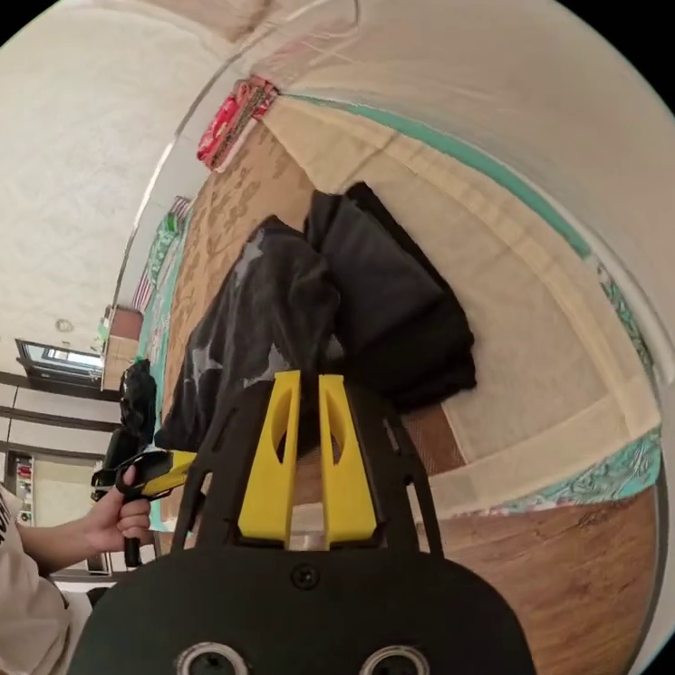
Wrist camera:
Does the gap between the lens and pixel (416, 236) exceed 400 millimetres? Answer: no
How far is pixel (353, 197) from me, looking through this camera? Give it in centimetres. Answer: 29.0 centimetres
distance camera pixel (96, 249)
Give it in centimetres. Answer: 155.5 centimetres
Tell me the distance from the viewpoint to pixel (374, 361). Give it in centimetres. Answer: 19.3 centimetres
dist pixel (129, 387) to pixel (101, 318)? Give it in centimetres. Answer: 174.0 centimetres
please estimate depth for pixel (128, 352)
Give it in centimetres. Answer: 211.7 centimetres
